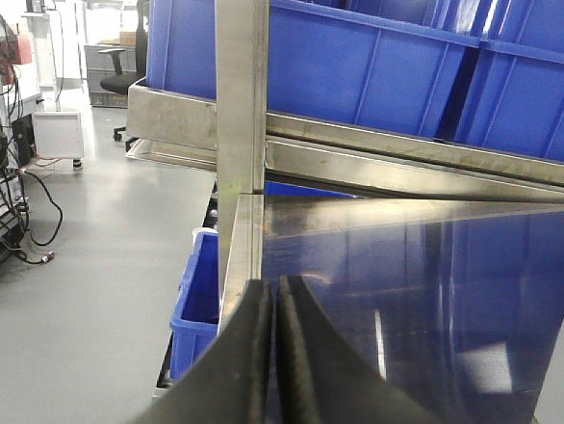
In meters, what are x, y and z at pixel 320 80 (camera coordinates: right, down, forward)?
(0.056, -0.194, 0.692)

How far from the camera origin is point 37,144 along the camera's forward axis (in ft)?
9.372

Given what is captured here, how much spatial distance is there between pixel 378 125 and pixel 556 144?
0.896 ft

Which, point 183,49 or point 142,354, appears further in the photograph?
point 142,354

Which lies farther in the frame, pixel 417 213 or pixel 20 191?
pixel 20 191

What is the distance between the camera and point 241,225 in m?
0.552

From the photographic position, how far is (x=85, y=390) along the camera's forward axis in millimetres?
1361

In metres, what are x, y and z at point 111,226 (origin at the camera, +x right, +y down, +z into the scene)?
(-0.811, 0.071, 2.258)

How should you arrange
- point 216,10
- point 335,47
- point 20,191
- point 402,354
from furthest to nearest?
1. point 20,191
2. point 335,47
3. point 216,10
4. point 402,354

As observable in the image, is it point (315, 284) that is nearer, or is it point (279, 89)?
point (315, 284)

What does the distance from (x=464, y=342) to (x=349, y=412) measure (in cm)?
35.2

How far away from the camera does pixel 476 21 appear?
0.754 metres

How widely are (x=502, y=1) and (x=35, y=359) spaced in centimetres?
151.7

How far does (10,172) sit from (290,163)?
1805 millimetres

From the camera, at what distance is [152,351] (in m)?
1.512

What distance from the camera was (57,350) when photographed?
150.3 centimetres

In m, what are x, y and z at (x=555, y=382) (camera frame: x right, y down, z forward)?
(0.165, 0.102, 0.295)

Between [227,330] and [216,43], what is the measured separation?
1.751 ft

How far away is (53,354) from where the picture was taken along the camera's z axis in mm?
1484

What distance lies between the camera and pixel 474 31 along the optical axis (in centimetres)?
75.5

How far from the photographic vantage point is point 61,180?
9.073 ft

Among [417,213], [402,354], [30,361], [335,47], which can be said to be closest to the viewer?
[402,354]

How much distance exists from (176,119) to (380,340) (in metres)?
0.424
